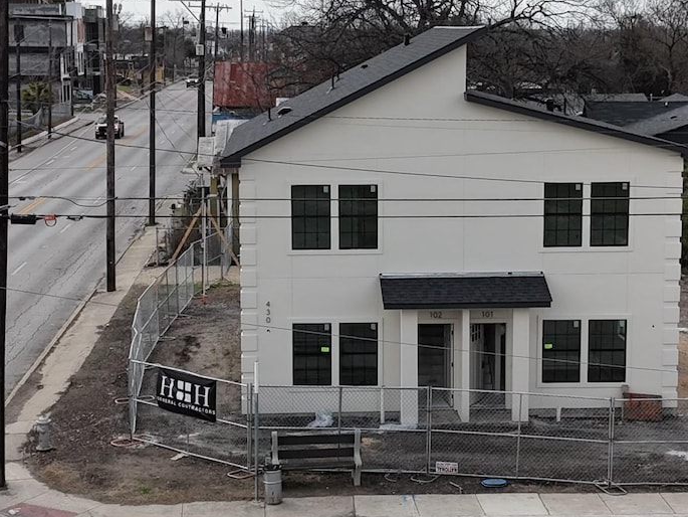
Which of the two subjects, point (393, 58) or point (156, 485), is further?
point (393, 58)

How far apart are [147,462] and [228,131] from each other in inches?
936

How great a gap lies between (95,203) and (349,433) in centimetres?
3480

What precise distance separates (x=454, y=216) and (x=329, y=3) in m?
36.3

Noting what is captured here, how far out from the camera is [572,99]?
67.0 metres

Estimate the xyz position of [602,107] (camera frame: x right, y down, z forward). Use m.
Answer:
(14.52, -8.50, 63.03)

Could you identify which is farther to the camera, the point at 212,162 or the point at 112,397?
the point at 212,162

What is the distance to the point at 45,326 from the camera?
108 feet

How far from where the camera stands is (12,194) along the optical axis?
54.3 m

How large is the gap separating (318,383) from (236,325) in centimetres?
946

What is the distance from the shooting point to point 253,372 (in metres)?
23.8

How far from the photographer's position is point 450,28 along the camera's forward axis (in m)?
26.2

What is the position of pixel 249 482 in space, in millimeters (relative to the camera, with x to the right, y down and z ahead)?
(-1636, 3878, 19682)

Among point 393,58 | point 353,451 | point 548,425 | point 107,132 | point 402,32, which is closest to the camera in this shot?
point 353,451

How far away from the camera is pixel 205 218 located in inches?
1635

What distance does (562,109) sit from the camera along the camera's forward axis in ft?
145

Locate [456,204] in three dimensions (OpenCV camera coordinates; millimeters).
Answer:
(2343, -1119, 23443)

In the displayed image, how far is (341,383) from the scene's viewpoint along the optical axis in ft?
77.5

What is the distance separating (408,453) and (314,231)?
5150 mm

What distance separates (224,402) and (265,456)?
14.1 feet

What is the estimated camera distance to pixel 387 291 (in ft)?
75.5

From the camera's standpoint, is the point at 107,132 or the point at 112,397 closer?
the point at 112,397

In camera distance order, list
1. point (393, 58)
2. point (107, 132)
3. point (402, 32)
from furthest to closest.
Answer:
point (402, 32)
point (107, 132)
point (393, 58)
